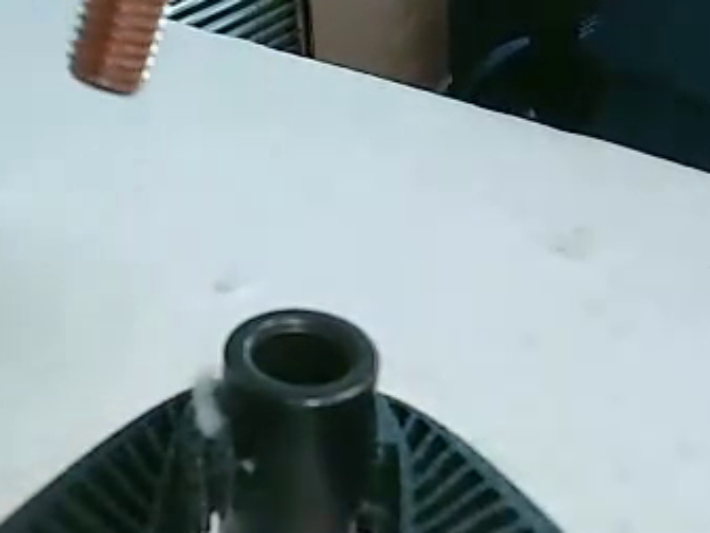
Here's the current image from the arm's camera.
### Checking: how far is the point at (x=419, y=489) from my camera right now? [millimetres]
Roughly 113 millimetres.

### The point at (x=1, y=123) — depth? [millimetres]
458 millimetres or so.

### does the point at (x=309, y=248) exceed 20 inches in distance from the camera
no

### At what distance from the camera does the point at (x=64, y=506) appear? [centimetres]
The point at (x=64, y=506) sits about 10.3 centimetres away.

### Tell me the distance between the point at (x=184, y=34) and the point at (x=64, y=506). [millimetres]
They're about 498 millimetres apart.

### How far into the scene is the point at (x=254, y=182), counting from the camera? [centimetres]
Its depth is about 42.4 centimetres.

